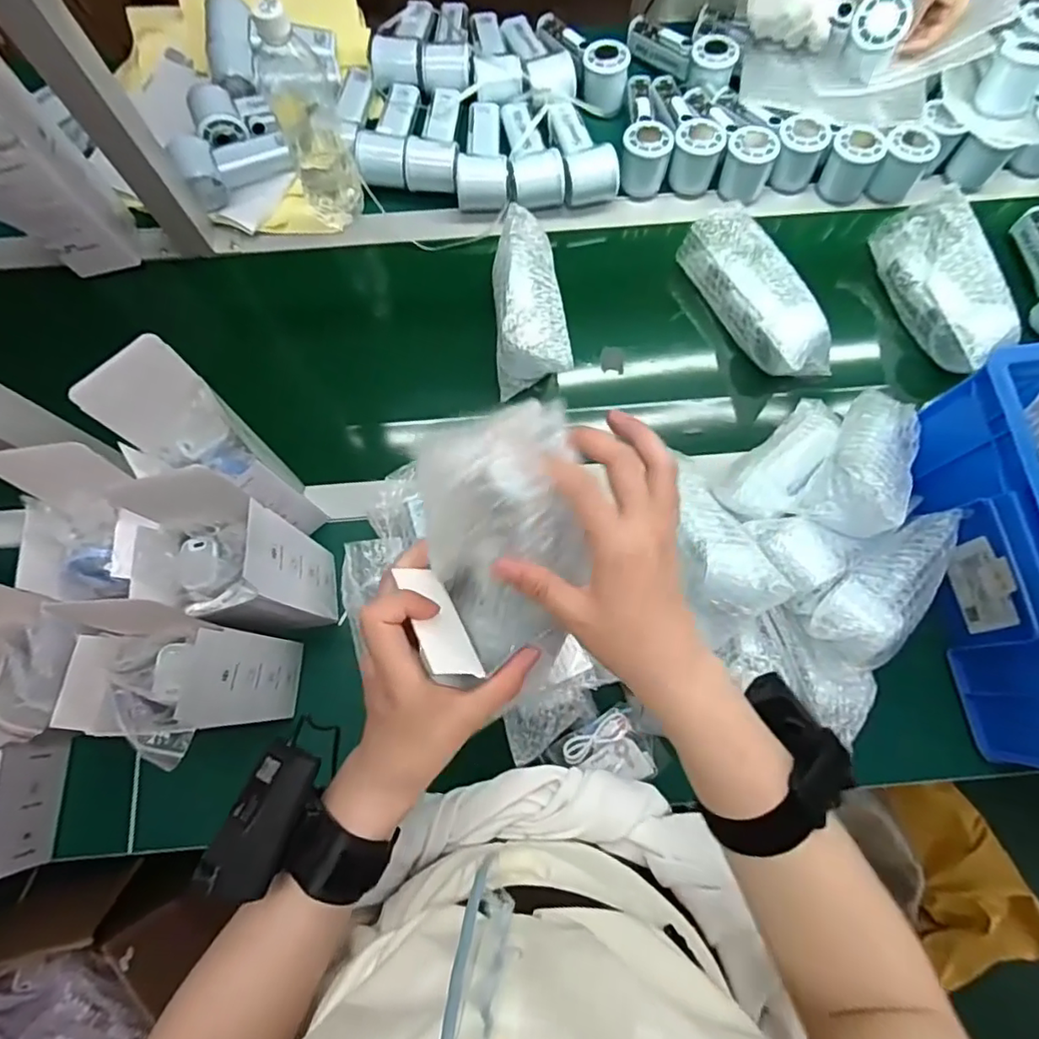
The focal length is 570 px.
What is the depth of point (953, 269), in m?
0.601
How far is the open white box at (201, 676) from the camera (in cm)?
46.2
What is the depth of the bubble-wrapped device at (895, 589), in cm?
49.4
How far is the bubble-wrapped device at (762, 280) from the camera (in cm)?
64.0
